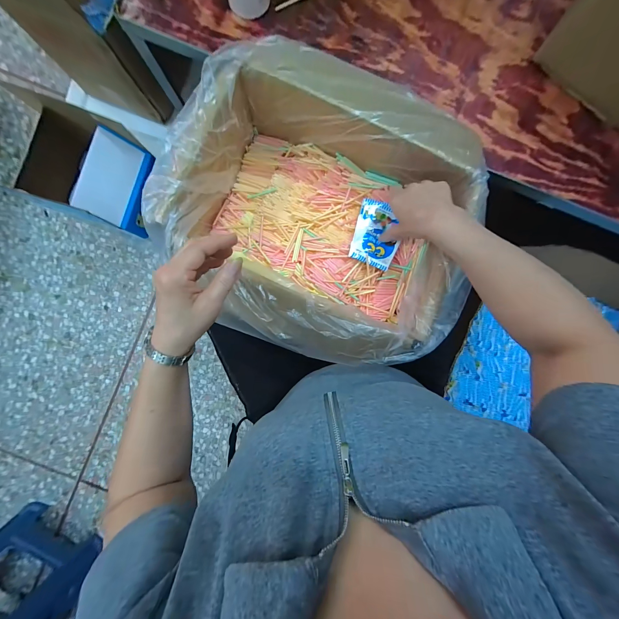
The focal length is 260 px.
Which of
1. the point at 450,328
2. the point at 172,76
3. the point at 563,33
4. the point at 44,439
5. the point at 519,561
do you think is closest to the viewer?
the point at 519,561

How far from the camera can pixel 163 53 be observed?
1.664 feet

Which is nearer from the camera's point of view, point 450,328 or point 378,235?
point 450,328

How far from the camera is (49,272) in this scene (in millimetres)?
1081

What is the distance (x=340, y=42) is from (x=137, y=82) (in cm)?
52.0

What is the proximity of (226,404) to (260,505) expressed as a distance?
96.4cm

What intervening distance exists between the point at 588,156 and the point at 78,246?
1557 mm

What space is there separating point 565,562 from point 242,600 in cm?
17.8

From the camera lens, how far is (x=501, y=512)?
0.165m

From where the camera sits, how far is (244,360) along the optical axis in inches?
21.49

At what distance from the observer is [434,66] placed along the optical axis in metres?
0.456

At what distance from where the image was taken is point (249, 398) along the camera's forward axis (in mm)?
543

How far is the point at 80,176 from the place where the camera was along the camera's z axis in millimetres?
632

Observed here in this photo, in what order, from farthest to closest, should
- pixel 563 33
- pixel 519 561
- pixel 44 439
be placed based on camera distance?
pixel 44 439 → pixel 563 33 → pixel 519 561

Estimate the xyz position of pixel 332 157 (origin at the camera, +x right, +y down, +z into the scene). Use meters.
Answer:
(0.042, -0.282, 0.490)

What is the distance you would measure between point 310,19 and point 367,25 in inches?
3.83

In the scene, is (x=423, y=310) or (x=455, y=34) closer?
(x=423, y=310)

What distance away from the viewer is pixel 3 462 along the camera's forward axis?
3.536ft

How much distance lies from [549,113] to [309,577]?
0.726 m

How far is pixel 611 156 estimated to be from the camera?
1.559 feet

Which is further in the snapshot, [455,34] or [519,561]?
[455,34]

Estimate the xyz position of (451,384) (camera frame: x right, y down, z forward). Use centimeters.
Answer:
(37.7, 19.9, 70.3)

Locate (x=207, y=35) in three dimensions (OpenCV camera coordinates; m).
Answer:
(-0.173, -0.466, 0.450)
